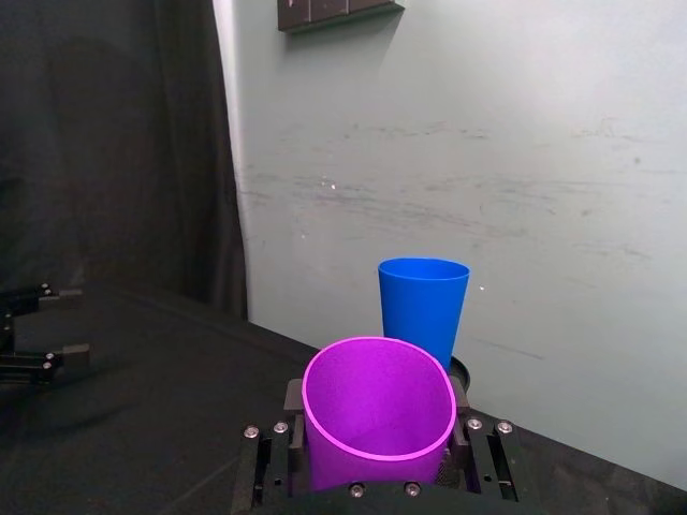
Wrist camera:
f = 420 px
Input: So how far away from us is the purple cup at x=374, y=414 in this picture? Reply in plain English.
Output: In camera coordinates, the purple cup at x=374, y=414 has a depth of 17 cm.
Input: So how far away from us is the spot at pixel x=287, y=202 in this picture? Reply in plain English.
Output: In camera coordinates, the spot at pixel x=287, y=202 has a depth of 96 cm.
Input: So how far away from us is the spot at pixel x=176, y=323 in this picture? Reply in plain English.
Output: In camera coordinates, the spot at pixel x=176, y=323 has a depth of 64 cm.
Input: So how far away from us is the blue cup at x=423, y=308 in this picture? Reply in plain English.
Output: In camera coordinates, the blue cup at x=423, y=308 has a depth of 28 cm.
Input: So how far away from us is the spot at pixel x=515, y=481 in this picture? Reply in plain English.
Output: In camera coordinates, the spot at pixel x=515, y=481 has a depth of 12 cm.
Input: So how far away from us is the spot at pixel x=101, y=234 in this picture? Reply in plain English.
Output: In camera coordinates, the spot at pixel x=101, y=234 has a depth of 83 cm.
